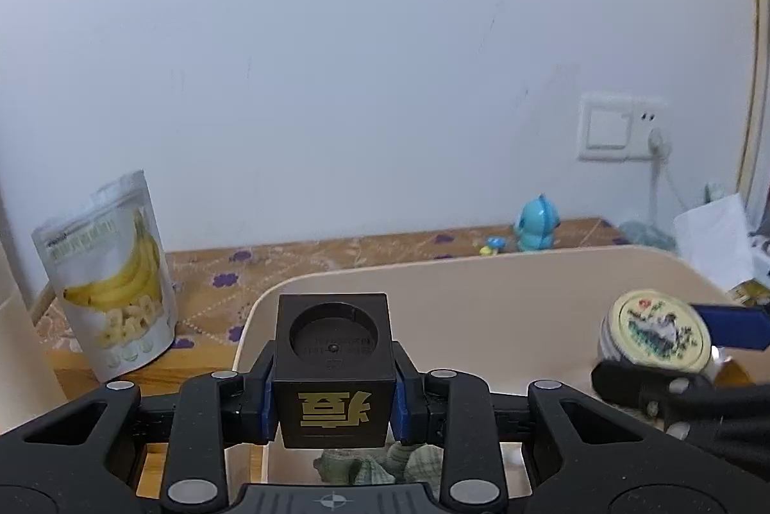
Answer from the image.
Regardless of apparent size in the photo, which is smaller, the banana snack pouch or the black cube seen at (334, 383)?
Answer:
the black cube
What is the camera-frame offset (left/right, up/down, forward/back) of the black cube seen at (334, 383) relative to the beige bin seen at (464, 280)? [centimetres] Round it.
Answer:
left: 8 cm, down: 1 cm and back: 19 cm
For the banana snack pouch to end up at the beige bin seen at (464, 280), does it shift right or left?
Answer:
right
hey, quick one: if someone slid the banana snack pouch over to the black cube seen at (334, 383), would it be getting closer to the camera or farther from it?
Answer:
closer
